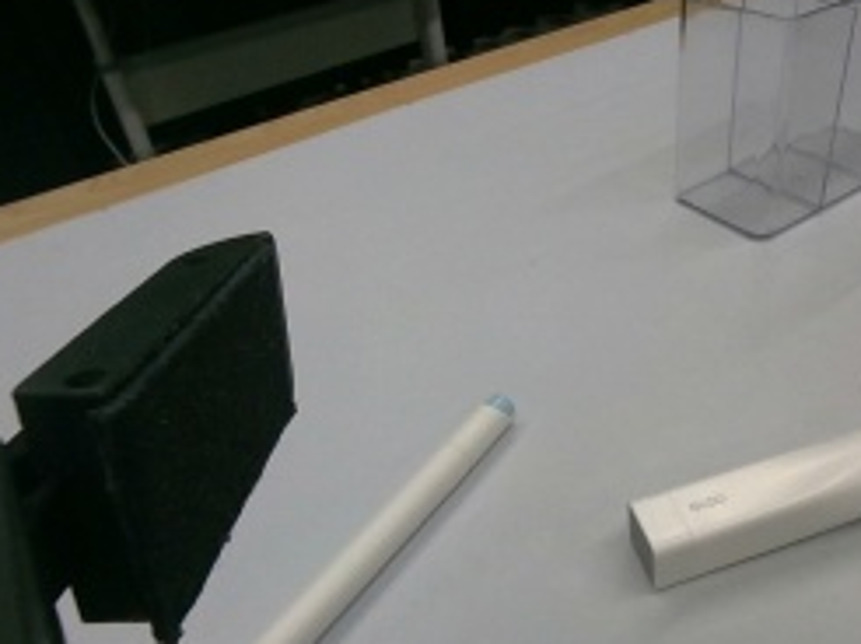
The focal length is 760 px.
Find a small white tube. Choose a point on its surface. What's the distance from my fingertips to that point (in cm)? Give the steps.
Where the fingertips would meet: pixel (599, 325), depth ~ 11.2 cm
Small white tube: pixel (729, 516), depth ~ 21.3 cm
Ahead = object depth - fingertip depth = 21.3 - 11.2 = 10.1 cm
Right of the fingertips ~ 4.6 cm
Down from the fingertips ~ 5.5 cm
Straight-line distance = sqrt(ahead**2 + right**2 + down**2) = sqrt(10.1**2 + 4.6**2 + 5.5**2) = 12.4 cm
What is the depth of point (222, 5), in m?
1.937
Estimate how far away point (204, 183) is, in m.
0.457
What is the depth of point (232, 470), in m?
0.084
